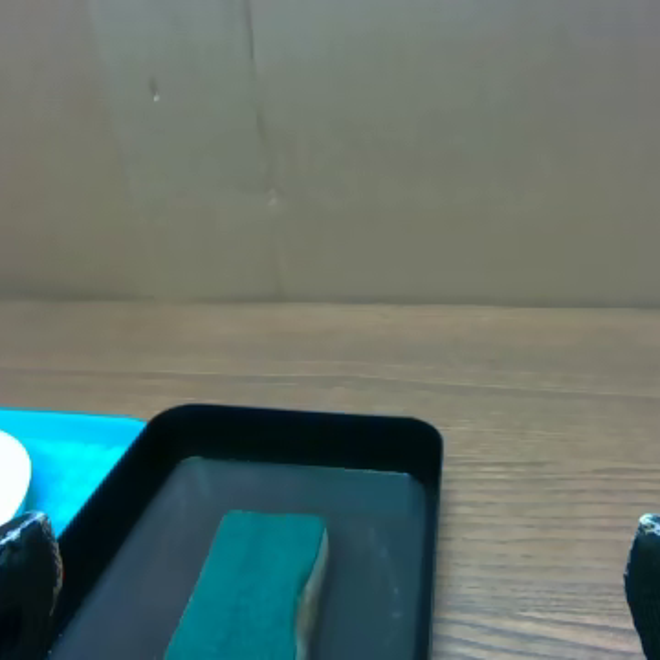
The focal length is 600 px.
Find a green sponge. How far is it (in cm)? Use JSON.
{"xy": [248, 616], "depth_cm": 26.0}
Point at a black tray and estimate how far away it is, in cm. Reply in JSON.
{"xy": [347, 468], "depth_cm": 38.8}
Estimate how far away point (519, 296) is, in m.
0.607
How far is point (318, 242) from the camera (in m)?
0.618
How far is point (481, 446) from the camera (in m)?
0.408
